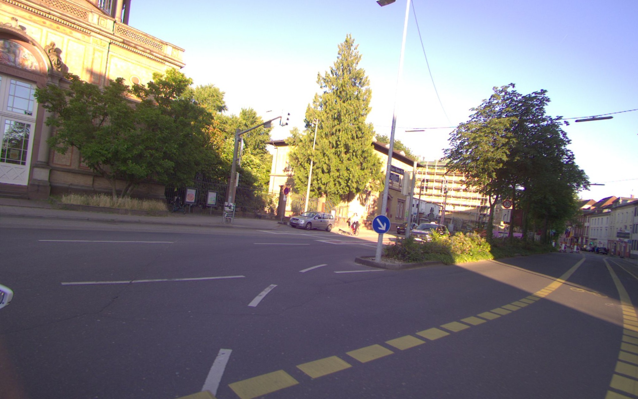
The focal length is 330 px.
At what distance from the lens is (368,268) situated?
380 inches

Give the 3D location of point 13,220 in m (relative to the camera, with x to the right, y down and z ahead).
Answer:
(-10.75, 0.40, 11.48)

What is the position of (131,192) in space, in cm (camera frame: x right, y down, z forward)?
(-1037, -85, 1796)

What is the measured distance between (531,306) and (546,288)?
4.03m

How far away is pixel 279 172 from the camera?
47.0m

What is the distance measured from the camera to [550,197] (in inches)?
1294

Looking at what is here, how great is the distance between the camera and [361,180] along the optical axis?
33.7 metres

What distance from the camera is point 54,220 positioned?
42.1ft

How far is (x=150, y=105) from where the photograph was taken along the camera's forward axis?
766 inches

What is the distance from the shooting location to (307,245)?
1397 cm

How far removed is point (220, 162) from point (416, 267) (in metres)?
21.4

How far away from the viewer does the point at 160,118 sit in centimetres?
1663

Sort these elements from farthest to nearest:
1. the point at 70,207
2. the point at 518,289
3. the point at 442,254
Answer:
the point at 70,207
the point at 442,254
the point at 518,289

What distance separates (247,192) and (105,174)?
1230 centimetres

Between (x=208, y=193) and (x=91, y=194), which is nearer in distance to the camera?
(x=91, y=194)

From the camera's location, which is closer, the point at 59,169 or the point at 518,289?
the point at 518,289

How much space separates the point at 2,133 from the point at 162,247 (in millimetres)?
15176

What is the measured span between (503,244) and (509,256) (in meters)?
1.74

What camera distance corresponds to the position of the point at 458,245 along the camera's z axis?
50.3 feet

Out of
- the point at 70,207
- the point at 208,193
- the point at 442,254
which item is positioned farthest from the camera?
the point at 208,193

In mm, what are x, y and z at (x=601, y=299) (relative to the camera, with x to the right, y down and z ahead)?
(8682, 2695, 10123)

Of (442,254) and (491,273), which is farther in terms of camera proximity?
(442,254)

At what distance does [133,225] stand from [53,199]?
5765 millimetres
